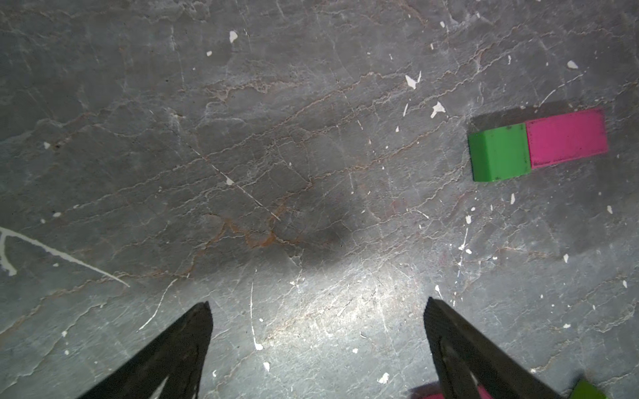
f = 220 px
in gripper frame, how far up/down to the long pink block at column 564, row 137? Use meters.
0.052 up
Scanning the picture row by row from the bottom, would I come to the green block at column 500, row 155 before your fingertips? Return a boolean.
false
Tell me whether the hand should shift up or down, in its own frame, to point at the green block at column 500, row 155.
up
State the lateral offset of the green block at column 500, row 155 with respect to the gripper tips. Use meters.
0.112 to the right
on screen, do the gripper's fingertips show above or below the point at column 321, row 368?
above
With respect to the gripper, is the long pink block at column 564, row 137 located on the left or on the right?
right
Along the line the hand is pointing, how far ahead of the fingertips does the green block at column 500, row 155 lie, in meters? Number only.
0.070
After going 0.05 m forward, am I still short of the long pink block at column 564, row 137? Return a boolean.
true
